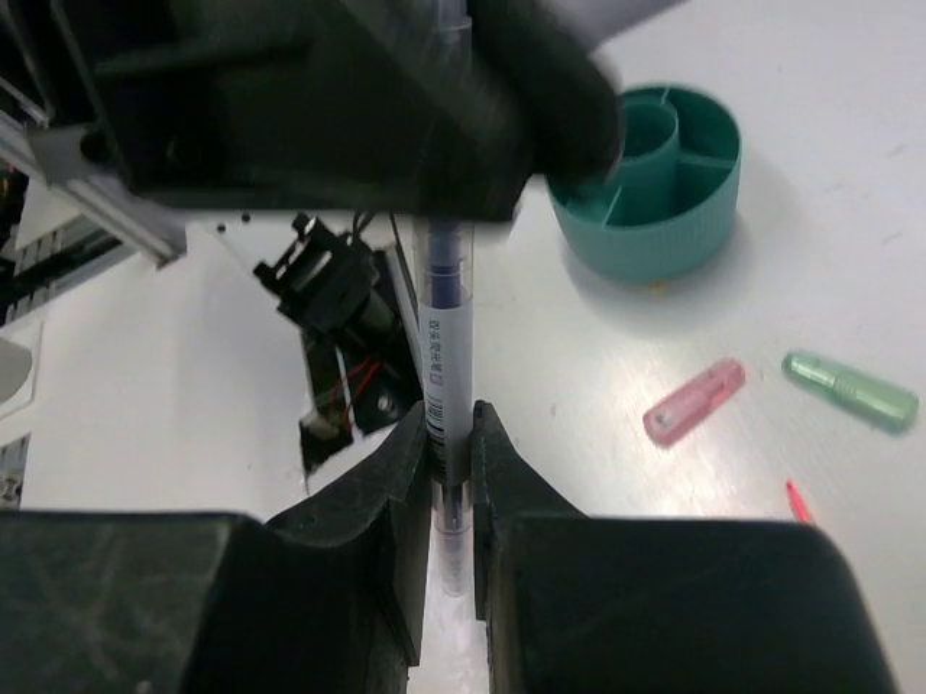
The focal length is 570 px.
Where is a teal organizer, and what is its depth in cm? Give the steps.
Pixel: (625, 234)
Edge pixels: (590, 266), (725, 109)
Span in the image = √((725 - 590)² + (266 - 109)²) = 207 px
Actual span ≈ 15.6 cm
Depth = focal length × actual span / span in the image = 570 × 15.6 / 207 = 43.0 cm
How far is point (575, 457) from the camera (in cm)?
44.6
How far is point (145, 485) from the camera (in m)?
0.58
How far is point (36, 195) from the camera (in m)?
0.95
